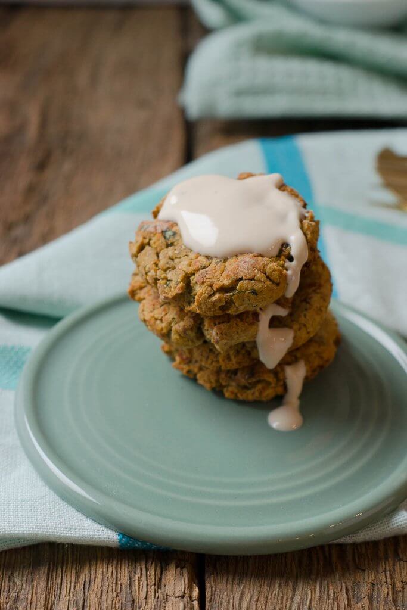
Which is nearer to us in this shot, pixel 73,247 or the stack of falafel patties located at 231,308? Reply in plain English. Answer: Weighing pixel 73,247 against the stack of falafel patties located at 231,308 for camera distance, the nearer is the stack of falafel patties located at 231,308.
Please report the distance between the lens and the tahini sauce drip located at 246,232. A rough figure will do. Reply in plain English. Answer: The depth of the tahini sauce drip located at 246,232 is 38 centimeters.
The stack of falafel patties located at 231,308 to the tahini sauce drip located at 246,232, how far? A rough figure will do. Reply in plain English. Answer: The distance from the stack of falafel patties located at 231,308 to the tahini sauce drip located at 246,232 is 3 centimeters.
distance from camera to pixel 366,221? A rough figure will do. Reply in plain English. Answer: Measured from the camera, pixel 366,221 is 52 centimeters away.
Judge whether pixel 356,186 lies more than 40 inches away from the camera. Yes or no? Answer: No.
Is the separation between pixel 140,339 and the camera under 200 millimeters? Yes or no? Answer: No.
